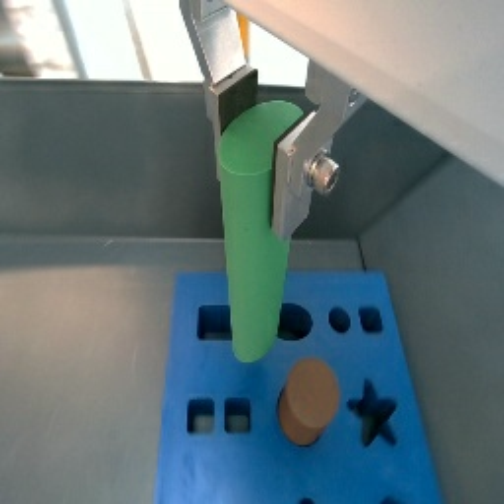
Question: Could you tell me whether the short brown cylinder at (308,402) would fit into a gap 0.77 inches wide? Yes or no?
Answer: No.

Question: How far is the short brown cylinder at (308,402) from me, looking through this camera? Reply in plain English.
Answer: The short brown cylinder at (308,402) sits 8.9 inches from the camera.

